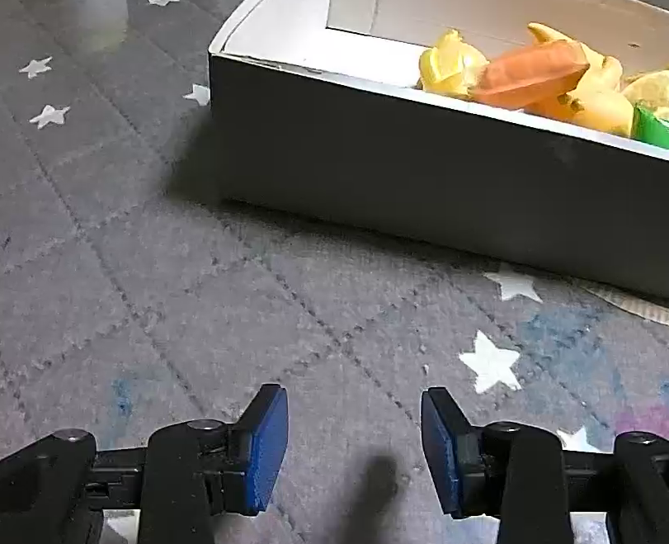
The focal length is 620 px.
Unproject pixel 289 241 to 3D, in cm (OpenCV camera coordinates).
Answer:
(-1.8, -1.2, 25.1)

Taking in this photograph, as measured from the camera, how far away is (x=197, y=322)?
219mm

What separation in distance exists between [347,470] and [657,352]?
0.437ft

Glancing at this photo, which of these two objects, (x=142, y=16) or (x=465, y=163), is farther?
(x=142, y=16)

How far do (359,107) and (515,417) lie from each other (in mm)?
120

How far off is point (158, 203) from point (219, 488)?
0.185 m

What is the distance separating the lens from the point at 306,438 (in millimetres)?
190

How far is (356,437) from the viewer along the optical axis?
192 mm

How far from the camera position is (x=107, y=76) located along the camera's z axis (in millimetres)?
340

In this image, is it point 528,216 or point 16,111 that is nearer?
point 528,216

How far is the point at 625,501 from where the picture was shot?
0.081 metres

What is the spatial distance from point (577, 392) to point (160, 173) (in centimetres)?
20.4

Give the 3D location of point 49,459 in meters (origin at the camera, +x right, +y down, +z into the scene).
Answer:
(-0.044, 0.029, 0.085)

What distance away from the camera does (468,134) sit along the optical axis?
0.205 meters

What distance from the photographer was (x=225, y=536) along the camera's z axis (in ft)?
0.544

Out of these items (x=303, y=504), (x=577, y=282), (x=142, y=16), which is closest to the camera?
(x=303, y=504)

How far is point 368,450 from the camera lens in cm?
18.9

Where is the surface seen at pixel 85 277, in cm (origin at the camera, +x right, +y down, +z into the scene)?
(-9.9, 0.3, 23.0)

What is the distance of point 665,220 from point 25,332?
0.245 m

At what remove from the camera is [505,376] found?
0.210 m

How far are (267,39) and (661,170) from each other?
18.2 centimetres

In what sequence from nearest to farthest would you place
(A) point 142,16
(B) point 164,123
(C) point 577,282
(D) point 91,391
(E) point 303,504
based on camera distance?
(E) point 303,504
(D) point 91,391
(C) point 577,282
(B) point 164,123
(A) point 142,16

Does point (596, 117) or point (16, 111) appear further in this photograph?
point (16, 111)
